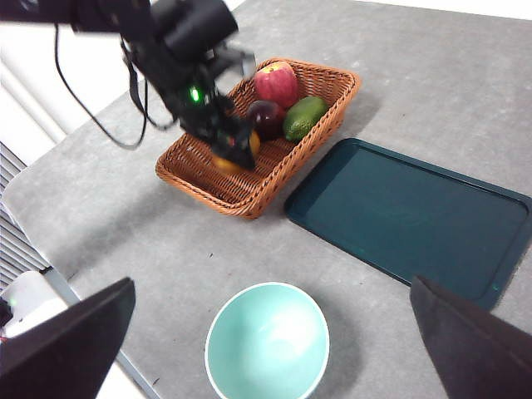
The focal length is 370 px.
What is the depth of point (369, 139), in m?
0.551
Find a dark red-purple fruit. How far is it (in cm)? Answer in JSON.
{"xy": [266, 115], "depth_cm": 54.4}
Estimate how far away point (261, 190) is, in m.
0.463
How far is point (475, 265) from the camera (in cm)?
39.5
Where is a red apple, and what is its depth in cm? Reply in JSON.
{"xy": [279, 81], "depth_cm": 57.3}
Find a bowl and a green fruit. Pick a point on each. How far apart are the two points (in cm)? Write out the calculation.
Bowl: at (266, 341), depth ≈ 40.5 cm
Green fruit: at (302, 115), depth ≈ 52.8 cm
Difference across the image ≈ 27.5 cm
Depth difference = 52.8 − 40.5 = 12.3 cm
Straight-line distance = √(difference across the image² + depth difference²) = √(27.5² + 12.3²) = 30.1 cm
